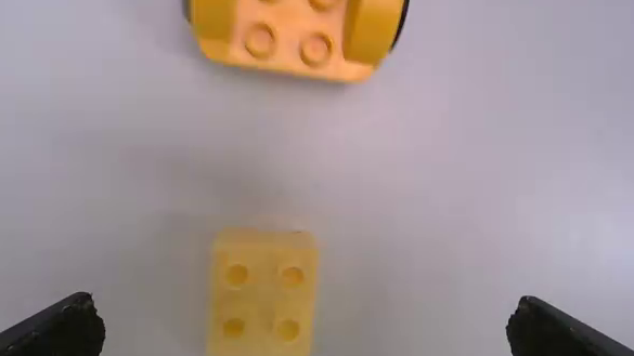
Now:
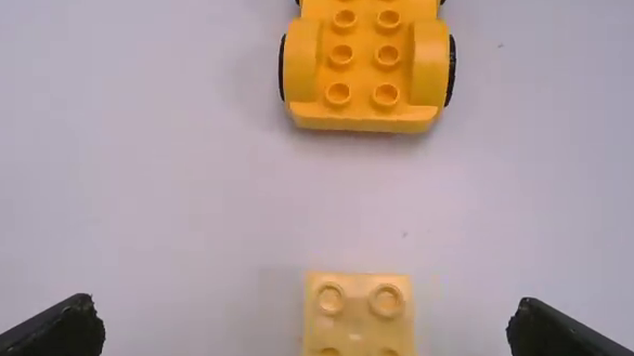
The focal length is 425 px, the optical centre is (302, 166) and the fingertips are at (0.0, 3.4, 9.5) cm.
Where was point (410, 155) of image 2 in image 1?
[338, 100]
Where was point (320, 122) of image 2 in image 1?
[235, 66]
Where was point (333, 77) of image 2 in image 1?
[255, 10]
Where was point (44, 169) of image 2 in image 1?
out of view
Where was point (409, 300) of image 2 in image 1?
[312, 276]
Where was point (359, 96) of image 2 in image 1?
[286, 44]
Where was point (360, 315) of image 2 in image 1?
[266, 286]
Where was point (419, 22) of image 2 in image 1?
out of view
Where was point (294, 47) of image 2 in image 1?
out of view
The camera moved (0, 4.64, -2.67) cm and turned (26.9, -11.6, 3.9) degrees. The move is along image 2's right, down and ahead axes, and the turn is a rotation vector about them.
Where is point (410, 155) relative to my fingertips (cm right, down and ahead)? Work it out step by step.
Same point in image 1: (338, 100)
Lens distortion: small
Corrected for the turn = (338, 100) rotated by (-26.9, 11.6, -3.9) degrees = (434, 301)
Parallax in y = 301 - 155 = 146 px
Pixels from centre = 301 - 166 = 135 px
Depth = (focal length * move down - pixels from centre * move ahead) / parallax = (425 * 4.64 - 135 * (-2.67)) / 146 = (1972 - (-360.45)) / 146 = 2332.45 / 146 = 16.0 cm
Right of the camera = (x - centre x) * depth / focal length = (410 - 302) * 16.0 / 425 = 4.1 cm
Down from the camera = (y - centre y) * depth / focal length = (155 - 166) * 16.0 / 425 = -0.4 cm
Offset = (right, down, depth) - fingertips = (4.1, -0.4, 16.0) - (0.0, 3.4, 9.5) = (4.1, -3.8, 6.5) cm
Between the fingers? no
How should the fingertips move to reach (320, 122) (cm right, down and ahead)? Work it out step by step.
Same point in image 1: (235, 66)
Lens distortion: small
Corrected for the turn = (235, 66) rotated by (-26.9, 11.6, -3.9) degrees = (323, 272)
Parallax in y = 272 - 122 = 150 px
Pixels from centre = 272 - 166 = 106 px
Depth = (focal length * move down - pixels from centre * move ahead) / parallax = (425 * 4.64 - 106 * (-2.67)) / 150 = (1972 - (-283.02)) / 150 = 2255.02 / 150 = 15.0 cm
Right of the camera = (x - centre x) * depth / focal length = (320 - 302) * 15.0 / 425 = 0.6 cm
Down from the camera = (y - centre y) * depth / focal length = (122 - 166) * 15.0 / 425 = -1.6 cm
Offset = (right, down, depth) - fingertips = (0.6, -1.6, 15.0) - (0.0, 3.4, 9.5) = (0.6, -5.0, 5.5) cm
Between the fingers? no
